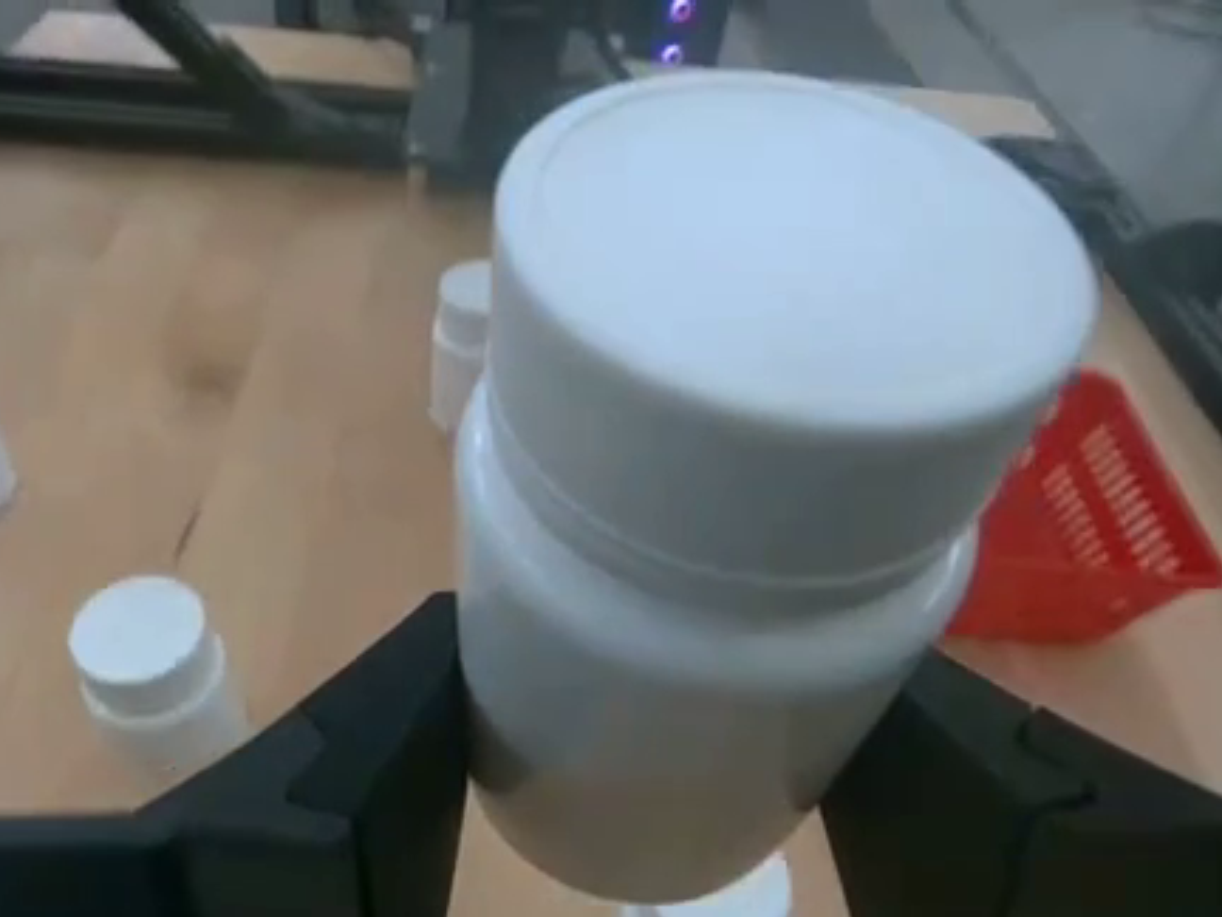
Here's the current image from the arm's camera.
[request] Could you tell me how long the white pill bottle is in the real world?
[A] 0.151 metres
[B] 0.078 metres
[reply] B
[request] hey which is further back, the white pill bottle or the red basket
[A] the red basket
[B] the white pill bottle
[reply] A
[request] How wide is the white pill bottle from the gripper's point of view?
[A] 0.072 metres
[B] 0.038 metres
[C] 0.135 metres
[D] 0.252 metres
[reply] B
